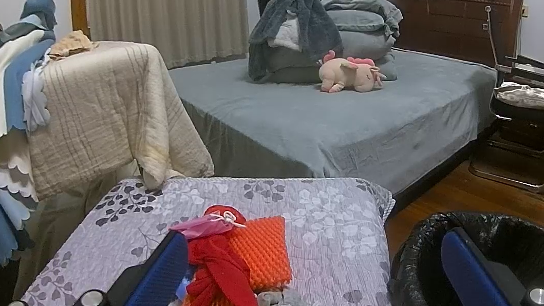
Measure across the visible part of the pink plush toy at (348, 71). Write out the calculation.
Actual size ≈ 28.7 cm
Edges: (319, 71), (379, 71)
Size in the image = 379 − 319 = 60 px
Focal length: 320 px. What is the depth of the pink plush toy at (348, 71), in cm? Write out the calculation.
Depth = focal length × actual size ÷ size in the image = 320 × 28.7 ÷ 60 = 153.1 cm
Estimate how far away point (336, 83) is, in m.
1.462
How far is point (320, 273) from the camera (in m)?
0.422
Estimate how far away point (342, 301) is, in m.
0.373
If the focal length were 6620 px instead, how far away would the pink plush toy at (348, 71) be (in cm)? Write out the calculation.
Depth = focal length × actual size ÷ size in the image = 6620 × 28.7 ÷ 60 = 3166.6 cm
